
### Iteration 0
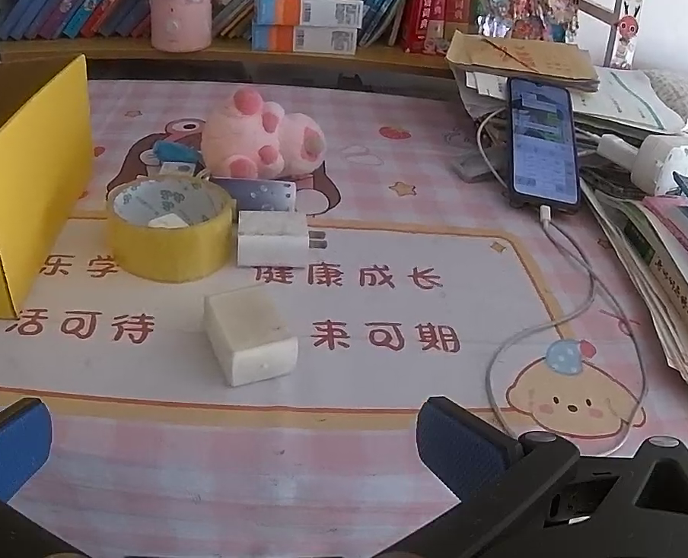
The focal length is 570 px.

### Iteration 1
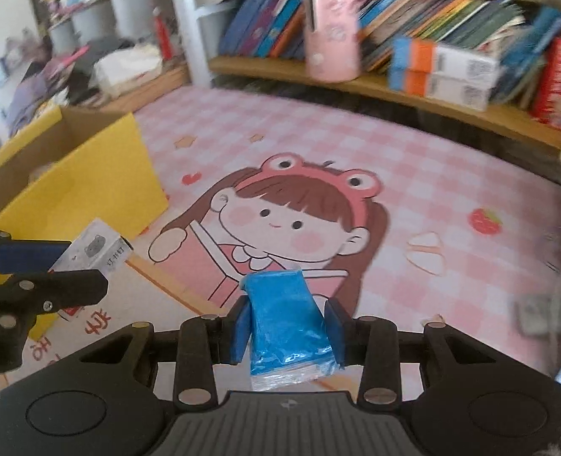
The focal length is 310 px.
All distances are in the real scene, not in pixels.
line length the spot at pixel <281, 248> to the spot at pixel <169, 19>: 35in
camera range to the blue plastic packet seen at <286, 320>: 5in
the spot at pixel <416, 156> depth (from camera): 14in
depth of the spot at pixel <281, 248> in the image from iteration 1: 11in
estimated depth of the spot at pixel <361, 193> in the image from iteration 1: 13in
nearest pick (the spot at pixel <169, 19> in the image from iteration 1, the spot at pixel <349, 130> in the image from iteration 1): the spot at pixel <349, 130> in the image from iteration 1
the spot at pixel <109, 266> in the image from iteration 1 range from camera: 6in
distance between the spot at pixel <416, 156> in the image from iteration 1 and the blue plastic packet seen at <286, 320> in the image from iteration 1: 12in
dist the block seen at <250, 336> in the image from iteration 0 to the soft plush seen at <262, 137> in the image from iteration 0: 8in
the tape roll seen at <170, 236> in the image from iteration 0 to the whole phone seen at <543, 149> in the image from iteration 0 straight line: 15in
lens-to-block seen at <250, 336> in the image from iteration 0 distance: 12in
